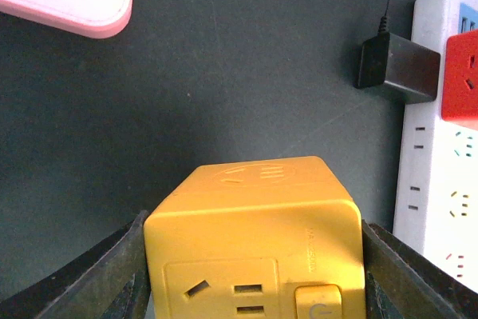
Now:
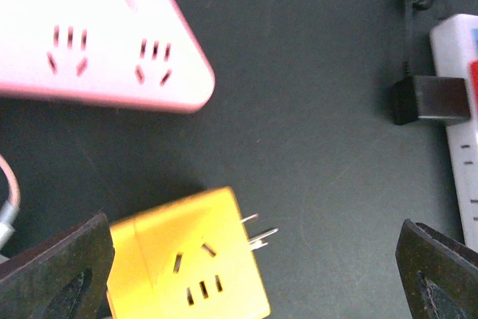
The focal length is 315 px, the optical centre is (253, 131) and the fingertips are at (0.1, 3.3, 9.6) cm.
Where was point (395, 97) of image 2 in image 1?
[362, 56]
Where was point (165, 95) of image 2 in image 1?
out of view
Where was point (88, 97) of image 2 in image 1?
out of view
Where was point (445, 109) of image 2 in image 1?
[412, 81]
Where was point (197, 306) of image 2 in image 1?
out of view
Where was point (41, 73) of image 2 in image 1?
out of view
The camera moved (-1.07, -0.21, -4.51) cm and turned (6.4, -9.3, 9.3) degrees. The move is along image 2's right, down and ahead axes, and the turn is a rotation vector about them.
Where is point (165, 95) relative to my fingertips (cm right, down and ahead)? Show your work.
Same point in image 1: out of view, so can't triangulate
Depth by eye ≈ 17.0 cm
Right of the camera = (x − centre x) × depth / focal length = (165 − 253) × 17.0 / 315 = -4.7 cm
Down from the camera = (y − centre y) × depth / focal length = (95 − 131) × 17.0 / 315 = -1.9 cm
From the fingertips = (right, down, depth) − fingertips = (-4.7, -1.9, 17.0) − (0.1, 3.3, 9.6) = (-4.8, -5.2, 7.4) cm
Between the fingers? no
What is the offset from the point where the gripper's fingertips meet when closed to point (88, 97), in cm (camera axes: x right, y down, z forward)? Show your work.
Same point in image 1: out of view, so can't triangulate
Depth by eye ≈ 16.3 cm
Right of the camera = (x − centre x) × depth / focal length = (88 − 253) × 16.3 / 315 = -8.5 cm
Down from the camera = (y − centre y) × depth / focal length = (97 − 131) × 16.3 / 315 = -1.8 cm
From the fingertips = (right, down, depth) − fingertips = (-8.5, -1.8, 16.3) − (0.1, 3.3, 9.6) = (-8.6, -5.1, 6.7) cm
Between the fingers? no
